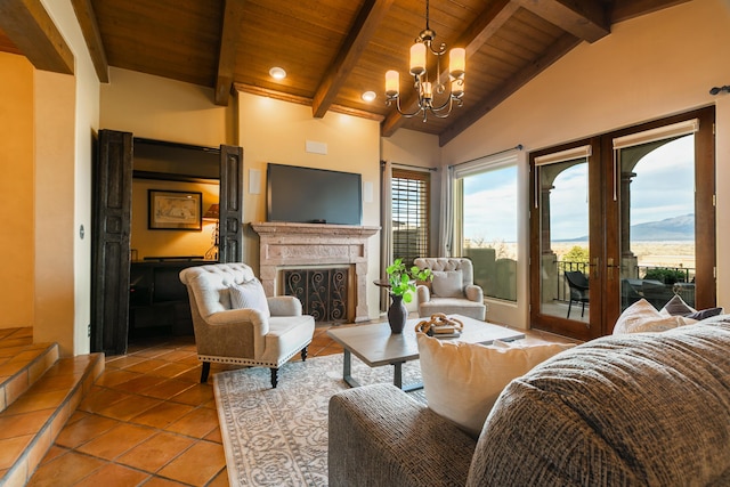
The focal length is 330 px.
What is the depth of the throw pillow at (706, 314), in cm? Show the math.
Endpoints: (684, 316), (722, 308)
True size ~ 14.8 cm
Apparent size = sqrt((722 - 684)**2 + (316 - 308)**2) = 39 px
Distance = focal length * true size / apparent size = 330 * 14.8 / 39 = 125.2 cm
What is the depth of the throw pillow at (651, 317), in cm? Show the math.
Endpoints: (613, 326), (687, 321)
True size ~ 28.2 cm
Apparent size = sqrt((687 - 613)**2 + (326 - 321)**2) = 74 px
Distance = focal length * true size / apparent size = 330 * 28.2 / 74 = 125.8 cm
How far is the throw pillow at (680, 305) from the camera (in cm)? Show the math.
Endpoints: (674, 294), (694, 313)
True size ~ 12.4 cm
Apparent size = sqrt((694 - 674)**2 + (313 - 294)**2) = 28 px
Distance = focal length * true size / apparent size = 330 * 12.4 / 28 = 146.1 cm
